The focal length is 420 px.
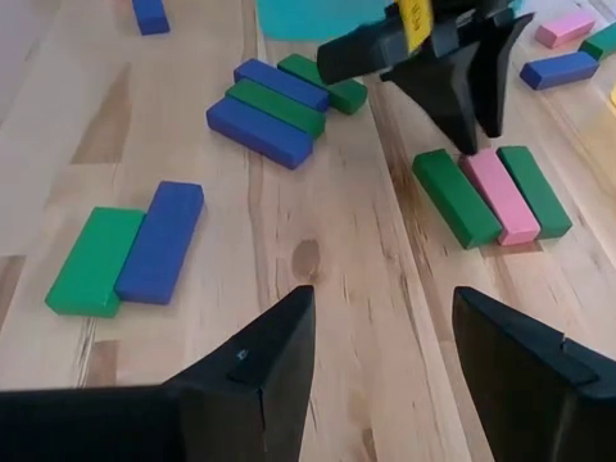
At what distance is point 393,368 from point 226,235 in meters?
0.125

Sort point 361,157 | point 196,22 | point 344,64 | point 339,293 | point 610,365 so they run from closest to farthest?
point 610,365, point 344,64, point 339,293, point 361,157, point 196,22

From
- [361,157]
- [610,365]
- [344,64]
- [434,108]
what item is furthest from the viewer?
[361,157]

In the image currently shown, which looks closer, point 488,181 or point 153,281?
point 153,281

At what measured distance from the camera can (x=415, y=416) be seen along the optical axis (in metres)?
0.196

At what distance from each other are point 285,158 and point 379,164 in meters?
0.067

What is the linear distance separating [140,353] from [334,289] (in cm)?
10.4

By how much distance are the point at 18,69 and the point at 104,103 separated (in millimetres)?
80

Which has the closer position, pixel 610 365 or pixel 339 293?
pixel 610 365

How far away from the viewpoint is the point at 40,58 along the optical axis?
1.179 ft

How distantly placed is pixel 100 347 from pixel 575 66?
43.4cm

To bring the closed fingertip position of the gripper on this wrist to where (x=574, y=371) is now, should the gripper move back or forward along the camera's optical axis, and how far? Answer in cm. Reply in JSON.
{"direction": "back", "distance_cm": 4.8}

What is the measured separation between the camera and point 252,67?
0.335 meters

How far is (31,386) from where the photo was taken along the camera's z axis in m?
0.207

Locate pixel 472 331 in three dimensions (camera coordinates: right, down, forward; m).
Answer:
(0.037, 0.023, 0.089)

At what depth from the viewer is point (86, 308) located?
0.220 metres

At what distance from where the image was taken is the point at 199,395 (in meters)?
0.041

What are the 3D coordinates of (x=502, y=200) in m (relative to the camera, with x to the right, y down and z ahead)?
(0.127, -0.020, 0.259)

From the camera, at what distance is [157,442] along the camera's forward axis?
0.038 metres

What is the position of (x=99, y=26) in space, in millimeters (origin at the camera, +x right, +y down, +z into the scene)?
(-184, -182, 391)

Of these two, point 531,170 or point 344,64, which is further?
point 531,170

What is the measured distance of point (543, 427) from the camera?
6.4 centimetres

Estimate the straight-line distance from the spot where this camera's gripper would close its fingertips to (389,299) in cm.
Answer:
13.0

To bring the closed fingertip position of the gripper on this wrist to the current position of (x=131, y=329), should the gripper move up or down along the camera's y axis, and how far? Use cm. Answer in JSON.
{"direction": "down", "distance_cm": 3.2}

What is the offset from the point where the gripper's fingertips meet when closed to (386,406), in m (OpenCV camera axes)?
(0.016, 0.067, 0.092)

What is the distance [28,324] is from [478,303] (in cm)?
22.5

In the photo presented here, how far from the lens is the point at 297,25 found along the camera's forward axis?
0.380 metres
